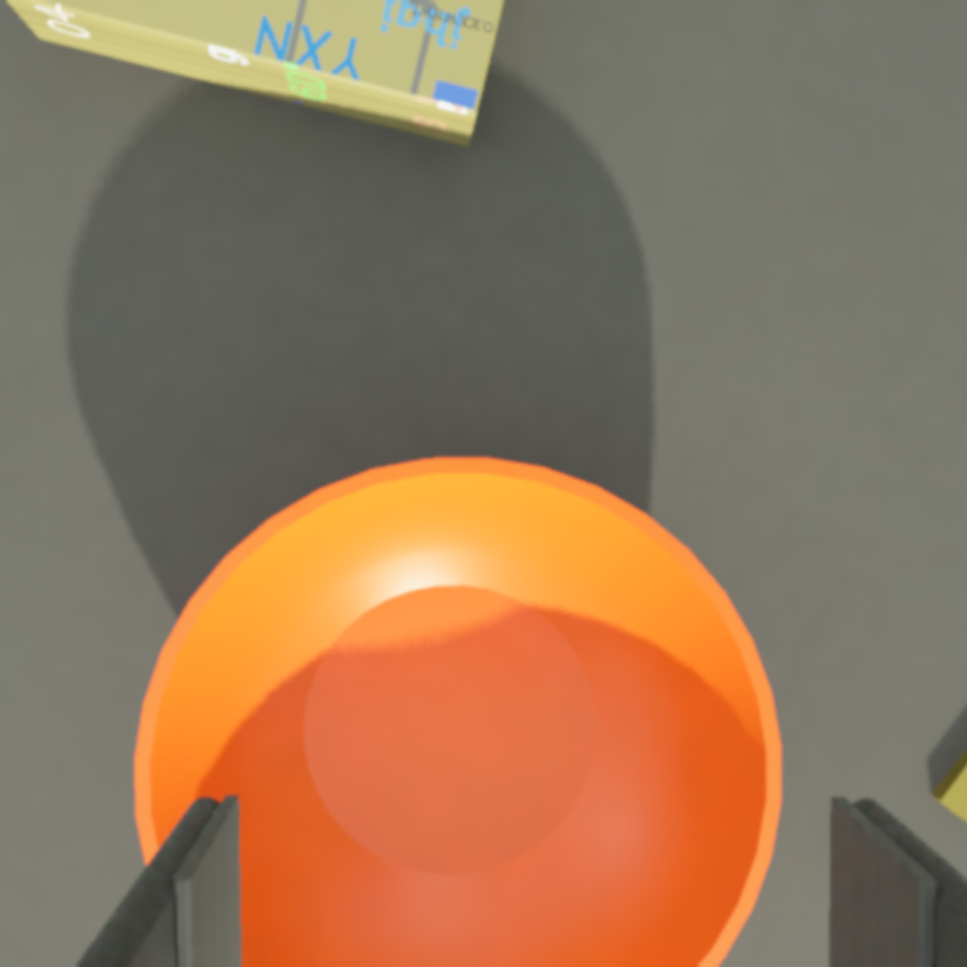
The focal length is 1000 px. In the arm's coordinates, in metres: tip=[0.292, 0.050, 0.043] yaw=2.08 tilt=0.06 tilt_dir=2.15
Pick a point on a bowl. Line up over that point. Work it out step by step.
Bowl: at (470, 730)
Going straight down, the gripper lands at: (469, 685)
Offset right in the image ≈ 0.000 m
Offset up in the image ≈ -0.010 m
Image right, in the arm's axes = (cos(yaw), sin(yaw)) = (cos(2.08), sin(2.08)) = (-0.487, 0.873)
Image up, in the arm's axes = (-sin(yaw), cos(yaw)) = (-0.873, -0.487)
Move = offset right × image right + offset up × image up = 0.000 × (-0.487, 0.873) + (-0.010) × (-0.873, -0.487) = (0.009, 0.005) m
New position = tip + move = (0.292, 0.050) + (0.009, 0.005) = (0.301, 0.055) m
Length of the move = √(0.009² + 0.005²) = 0.010 m
Lined up to begin with (within 0.02 m)? 0.010 < 0.02, so yes
